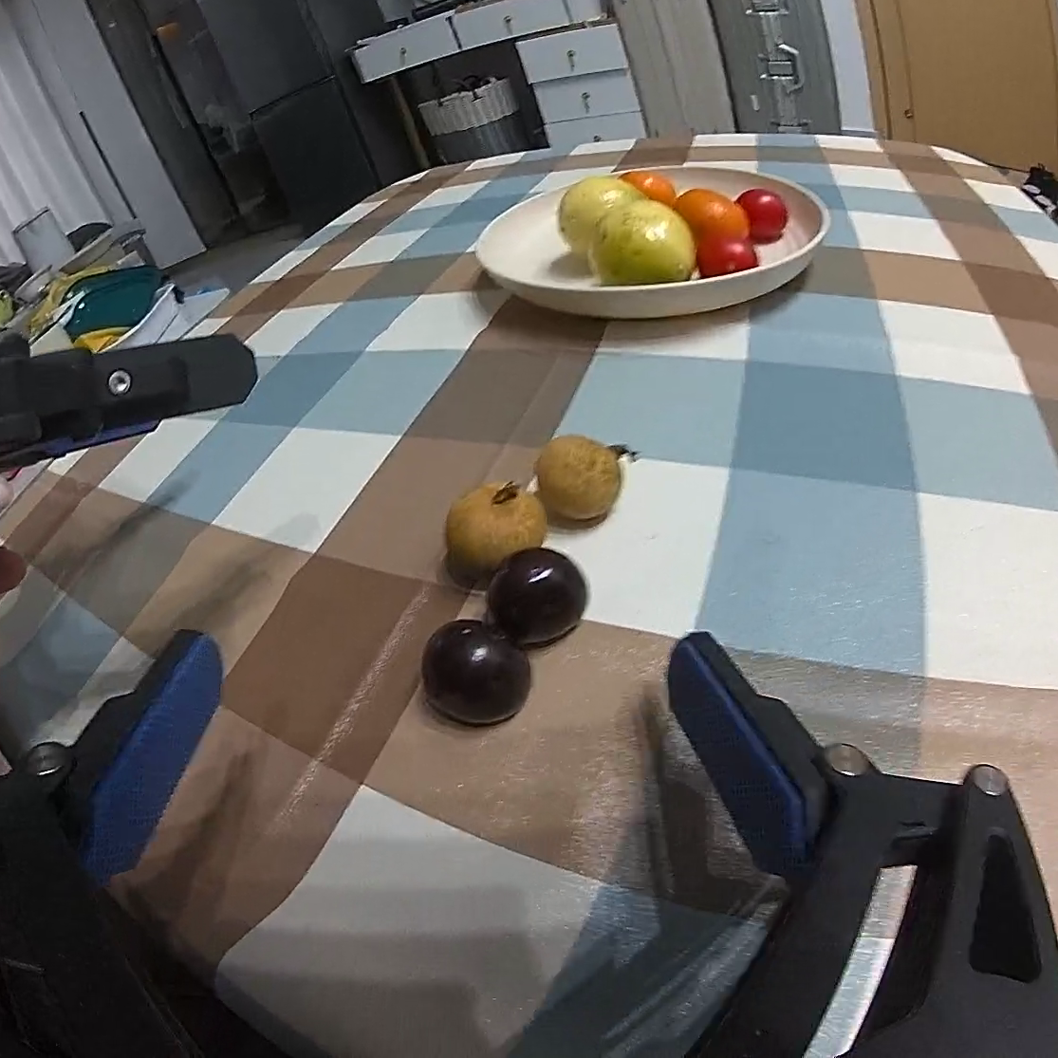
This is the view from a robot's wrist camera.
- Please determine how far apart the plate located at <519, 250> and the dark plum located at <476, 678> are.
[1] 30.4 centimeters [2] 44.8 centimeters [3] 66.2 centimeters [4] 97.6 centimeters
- 1
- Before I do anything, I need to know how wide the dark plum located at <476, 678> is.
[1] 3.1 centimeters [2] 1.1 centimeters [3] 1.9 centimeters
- 1
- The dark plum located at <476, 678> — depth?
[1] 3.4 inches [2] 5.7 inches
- 2
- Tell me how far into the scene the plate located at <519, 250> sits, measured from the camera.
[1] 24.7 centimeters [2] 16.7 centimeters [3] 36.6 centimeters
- 3
